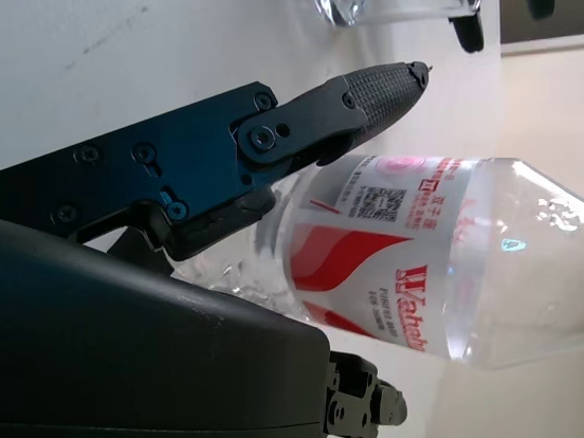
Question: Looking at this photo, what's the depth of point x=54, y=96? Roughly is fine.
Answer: Looks like 13 cm.

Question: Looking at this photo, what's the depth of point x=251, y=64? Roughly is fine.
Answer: Looks like 21 cm.

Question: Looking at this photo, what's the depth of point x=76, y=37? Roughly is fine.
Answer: Looks like 14 cm.

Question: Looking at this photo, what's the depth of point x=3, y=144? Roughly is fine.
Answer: Looks like 12 cm.

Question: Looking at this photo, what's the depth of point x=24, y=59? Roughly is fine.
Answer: Looks like 12 cm.

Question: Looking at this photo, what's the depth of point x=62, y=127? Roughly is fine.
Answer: Looks like 13 cm.

